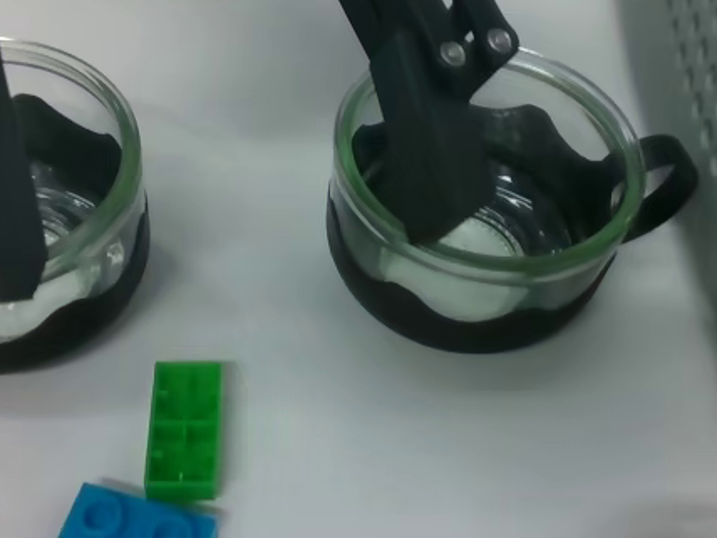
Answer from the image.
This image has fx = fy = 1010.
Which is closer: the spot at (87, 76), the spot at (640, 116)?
The spot at (87, 76) sits closer.
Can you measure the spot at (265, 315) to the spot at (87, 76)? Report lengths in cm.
Roughly 7.3 cm in a straight line.
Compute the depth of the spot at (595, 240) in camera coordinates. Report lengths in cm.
Its depth is about 22.2 cm.
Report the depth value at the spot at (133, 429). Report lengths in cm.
Maybe 23.7 cm.
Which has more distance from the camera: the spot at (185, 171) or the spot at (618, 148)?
It's the spot at (185, 171).
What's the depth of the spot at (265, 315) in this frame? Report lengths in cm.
25.9 cm.
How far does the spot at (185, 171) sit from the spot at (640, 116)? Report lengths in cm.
I get 13.7 cm.
